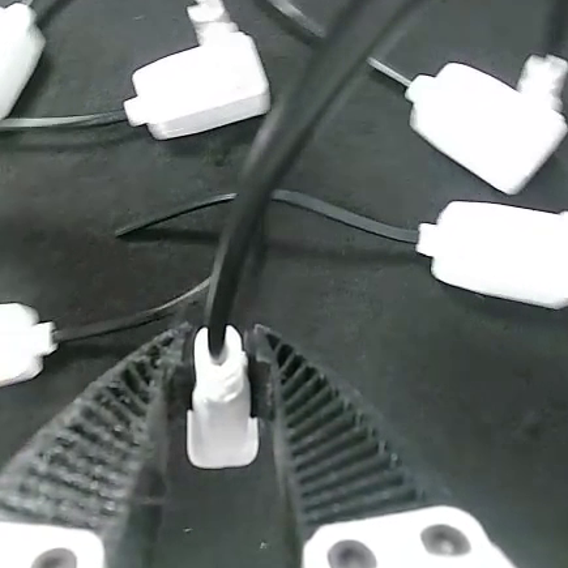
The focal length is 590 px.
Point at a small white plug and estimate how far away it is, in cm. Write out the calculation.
Pixel: (222, 415)
Edges: (192, 396), (250, 396)
Apparent size = 250 - 192 = 58 px
Physical size ~ 1.2 cm
Depth = focal length * physical size / apparent size = 590 * 1.2 / 58 = 12.2 cm
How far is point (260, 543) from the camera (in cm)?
21.1
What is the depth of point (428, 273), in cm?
23.2
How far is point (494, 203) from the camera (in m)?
0.24
